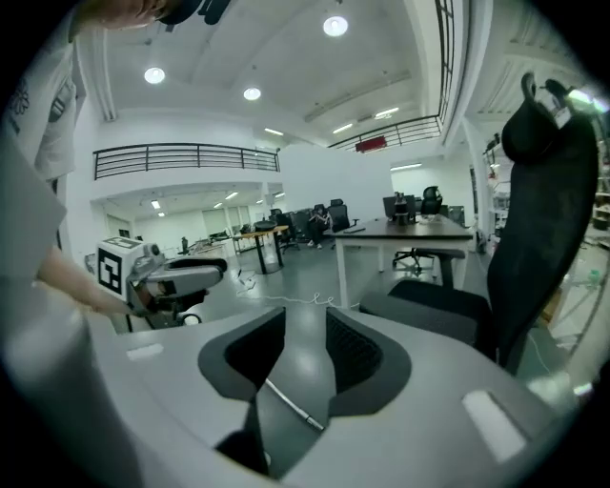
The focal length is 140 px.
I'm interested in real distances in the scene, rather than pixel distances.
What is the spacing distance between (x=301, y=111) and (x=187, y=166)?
5264 millimetres

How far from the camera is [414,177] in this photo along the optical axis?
4037 millimetres

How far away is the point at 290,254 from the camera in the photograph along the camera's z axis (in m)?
3.304

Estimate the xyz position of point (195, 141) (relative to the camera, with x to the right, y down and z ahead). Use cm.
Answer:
(-342.5, -307.4, 334.4)

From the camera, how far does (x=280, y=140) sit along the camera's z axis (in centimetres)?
694.9

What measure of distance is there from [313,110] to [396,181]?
4.802 meters

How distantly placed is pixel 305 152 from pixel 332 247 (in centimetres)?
323.3

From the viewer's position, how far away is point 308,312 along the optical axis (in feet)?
4.149

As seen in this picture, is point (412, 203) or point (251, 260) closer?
point (412, 203)

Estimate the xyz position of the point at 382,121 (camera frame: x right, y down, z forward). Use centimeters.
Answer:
(384.8, -585.6, 543.8)

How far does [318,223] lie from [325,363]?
11.087 ft

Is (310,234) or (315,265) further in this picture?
(310,234)

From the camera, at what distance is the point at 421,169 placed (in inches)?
148.96

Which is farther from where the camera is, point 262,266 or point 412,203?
point 262,266

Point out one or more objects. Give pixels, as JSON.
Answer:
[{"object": "wand", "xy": [302, 413]}]

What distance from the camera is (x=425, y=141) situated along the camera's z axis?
9.554 feet

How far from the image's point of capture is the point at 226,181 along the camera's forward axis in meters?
3.927

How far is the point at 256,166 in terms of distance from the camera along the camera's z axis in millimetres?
4974
